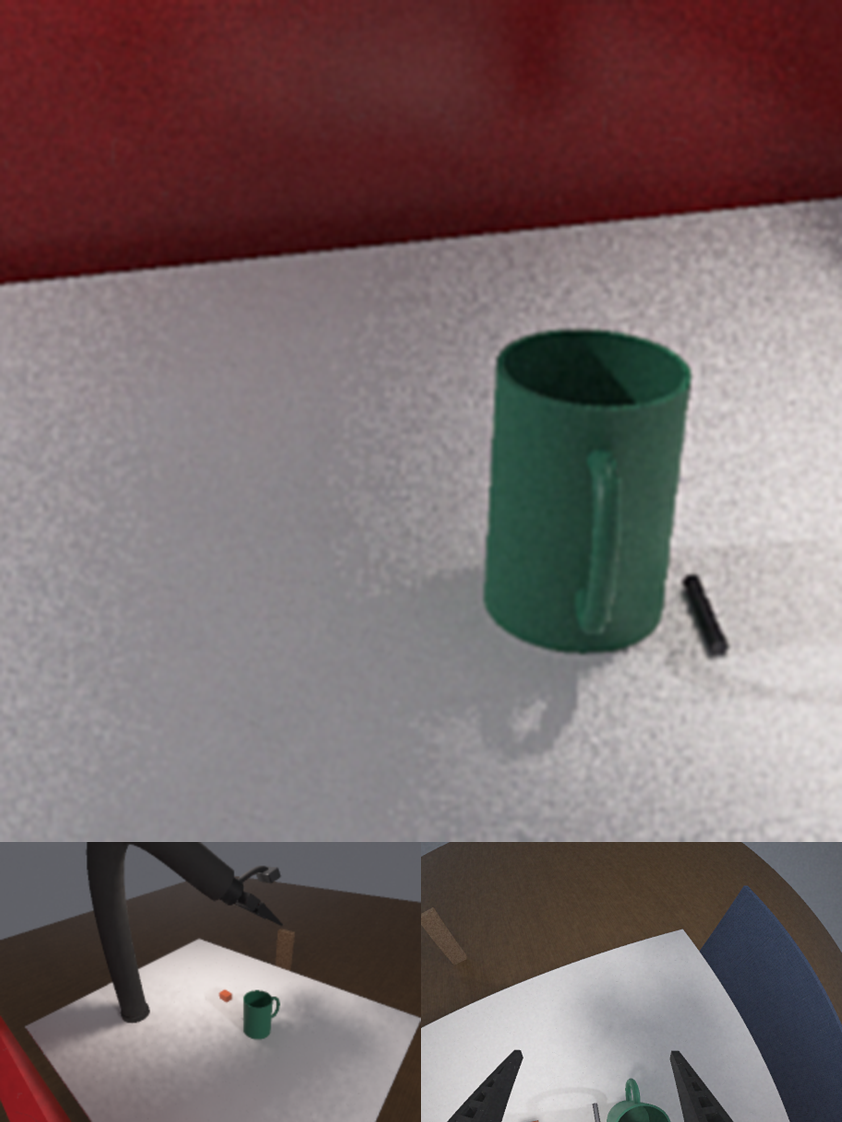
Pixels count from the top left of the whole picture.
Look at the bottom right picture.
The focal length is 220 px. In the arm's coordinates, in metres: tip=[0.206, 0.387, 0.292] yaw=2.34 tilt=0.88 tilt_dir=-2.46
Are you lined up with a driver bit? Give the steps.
Driver bit: pixel (597, 1117)
Spot straight below the gripper: (592, 1080)
Error right in the picture ≈ 0.007 m
Error up in the picture ≈ -0.064 m
Picture right, in the arm's axes = (cos(yaw), sin(yaw)) = (cos(2.34), sin(2.34)) = (-0.696, 0.718)
Picture up, in the arm's axes = (-sin(yaw), cos(yaw)) = (-0.718, -0.696)
Move = error right · picture right + error up · picture up = 0.007 · (-0.696, 0.718) + (-0.064) · (-0.718, -0.696) = (0.041, 0.050) m
Target = tip + move = (0.206, 0.387) + (0.041, 0.050) = (0.247, 0.437) m
Distance to move = √(0.041² + 0.050²) = 0.065 m
Lined up (within 0.02 m)? 0.065 ≥ 0.02, so no
